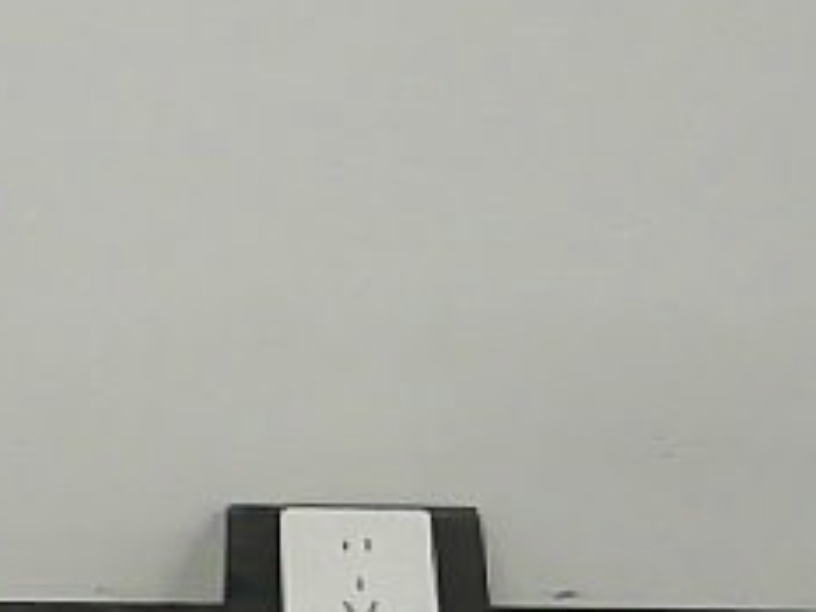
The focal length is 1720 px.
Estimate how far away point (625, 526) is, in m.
1.001
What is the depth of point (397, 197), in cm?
92.0
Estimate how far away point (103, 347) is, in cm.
96.6
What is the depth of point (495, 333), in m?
0.951
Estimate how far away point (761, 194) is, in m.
0.923
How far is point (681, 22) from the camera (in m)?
0.889
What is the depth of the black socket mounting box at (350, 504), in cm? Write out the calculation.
Opposite edges: (225, 508), (474, 501)
Actual span ~ 14.3 cm
Span in the image = sqrt((474 - 225)**2 + (508 - 501)**2) = 249 px
Distance = focal length * actual span / span in the image = 1720 * 14.3 / 249 = 98.8 cm
